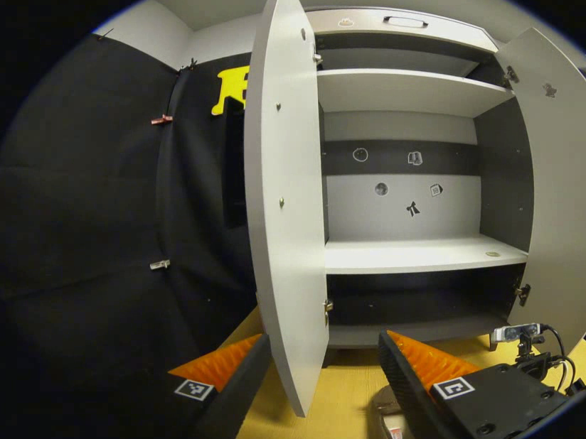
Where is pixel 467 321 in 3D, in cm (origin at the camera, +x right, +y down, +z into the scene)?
(40.8, 27.7, 36.9)

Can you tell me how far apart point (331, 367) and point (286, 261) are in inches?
17.99

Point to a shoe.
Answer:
(393, 426)

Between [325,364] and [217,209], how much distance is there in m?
0.790

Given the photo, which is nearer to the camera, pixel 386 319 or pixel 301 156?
pixel 301 156

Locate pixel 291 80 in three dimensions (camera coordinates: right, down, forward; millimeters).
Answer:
(-9, -182, 217)

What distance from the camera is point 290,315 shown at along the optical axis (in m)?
0.198

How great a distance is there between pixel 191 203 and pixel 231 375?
0.998 m

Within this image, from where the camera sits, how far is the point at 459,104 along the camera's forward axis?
42.8cm

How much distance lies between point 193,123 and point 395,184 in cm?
93.3

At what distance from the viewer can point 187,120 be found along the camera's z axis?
92.6 centimetres

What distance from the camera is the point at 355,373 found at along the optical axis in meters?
0.411

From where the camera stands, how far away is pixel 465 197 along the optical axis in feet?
1.812

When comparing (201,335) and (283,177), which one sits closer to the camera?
(283,177)

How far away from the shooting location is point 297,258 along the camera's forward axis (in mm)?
237

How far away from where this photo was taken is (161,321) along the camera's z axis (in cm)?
83.1

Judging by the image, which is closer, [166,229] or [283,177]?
[283,177]

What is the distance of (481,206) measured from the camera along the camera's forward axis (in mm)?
533
